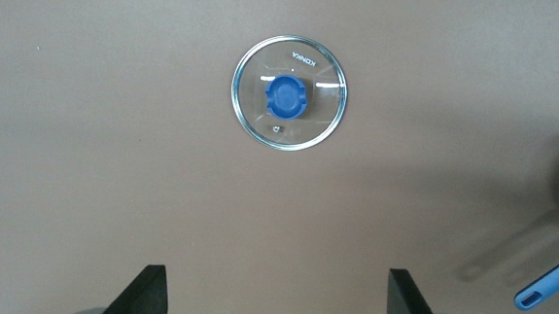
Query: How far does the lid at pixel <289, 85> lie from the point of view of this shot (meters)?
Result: Maybe 0.511 m.
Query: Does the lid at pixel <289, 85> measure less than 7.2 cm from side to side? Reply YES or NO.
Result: NO
